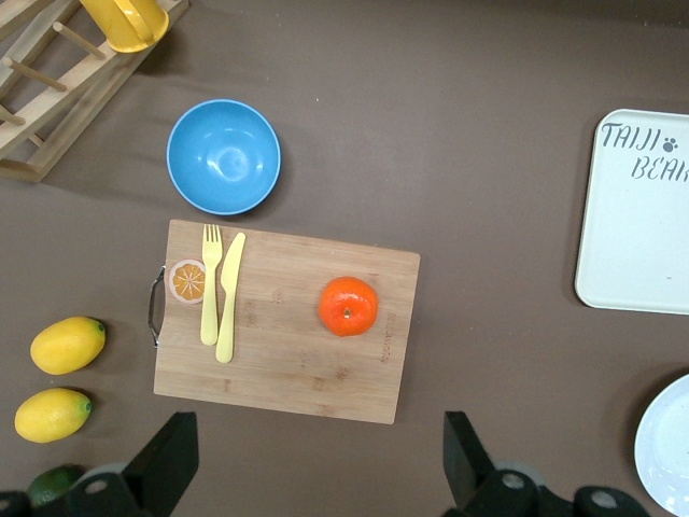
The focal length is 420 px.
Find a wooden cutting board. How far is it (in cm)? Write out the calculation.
Location: (291, 366)
Edge pixels: (164, 306), (406, 339)
Apparent size = √((406 - 164)² + (339 - 306)²) = 244 px
Actual size ≈ 32.4 cm
Depth = focal length · actual size / apparent size = 420 · 32.4 / 244 = 55.8 cm
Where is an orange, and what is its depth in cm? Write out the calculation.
Location: (348, 307)
Edge pixels: (348, 276), (348, 335)
Apparent size = 335 - 276 = 59 px
Actual size ≈ 7.4 cm
Depth = focal length · actual size / apparent size = 420 · 7.4 / 59 = 52.7 cm
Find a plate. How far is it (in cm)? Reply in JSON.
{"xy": [661, 446], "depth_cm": 59.1}
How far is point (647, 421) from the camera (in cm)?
57.6
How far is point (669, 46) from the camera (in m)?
0.55
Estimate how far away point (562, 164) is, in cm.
56.0
